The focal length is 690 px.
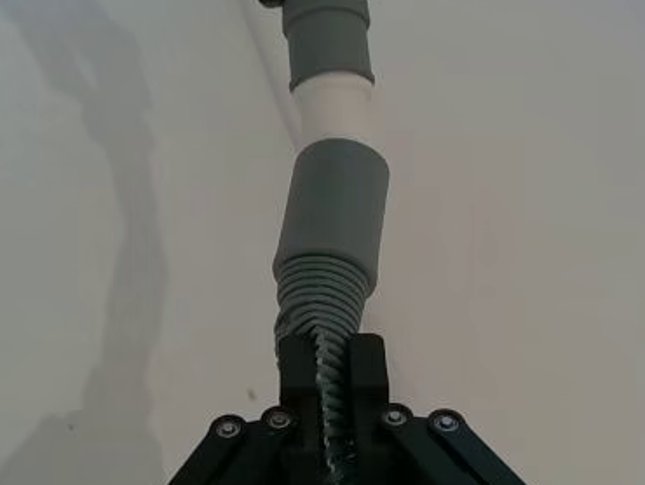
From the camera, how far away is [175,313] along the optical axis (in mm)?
276

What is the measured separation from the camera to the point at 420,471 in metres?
0.133

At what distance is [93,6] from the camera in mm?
294

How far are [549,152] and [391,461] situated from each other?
0.301 metres

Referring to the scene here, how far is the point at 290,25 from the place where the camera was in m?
0.192

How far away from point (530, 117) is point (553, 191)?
45 millimetres

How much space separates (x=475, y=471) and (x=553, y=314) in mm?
263

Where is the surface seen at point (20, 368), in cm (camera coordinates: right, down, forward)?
(-10.4, 4.4, 23.1)

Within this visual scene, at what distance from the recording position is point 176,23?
1.009 ft

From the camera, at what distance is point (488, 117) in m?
0.395

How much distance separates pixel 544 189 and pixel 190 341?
0.739 ft

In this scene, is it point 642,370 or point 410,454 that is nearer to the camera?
point 410,454

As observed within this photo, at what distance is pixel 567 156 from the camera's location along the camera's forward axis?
0.401m

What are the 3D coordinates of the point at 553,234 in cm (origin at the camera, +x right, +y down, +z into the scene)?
(13.0, -0.4, 38.8)

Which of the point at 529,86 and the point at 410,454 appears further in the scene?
the point at 529,86

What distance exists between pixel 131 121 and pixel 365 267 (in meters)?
0.162

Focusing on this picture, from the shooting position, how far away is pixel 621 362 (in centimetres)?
38.1

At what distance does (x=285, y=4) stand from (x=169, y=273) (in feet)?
0.420

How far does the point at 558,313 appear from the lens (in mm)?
378

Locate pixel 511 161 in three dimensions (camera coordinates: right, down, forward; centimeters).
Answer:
(10.7, -4.6, 39.2)

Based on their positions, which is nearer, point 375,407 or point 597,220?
point 375,407
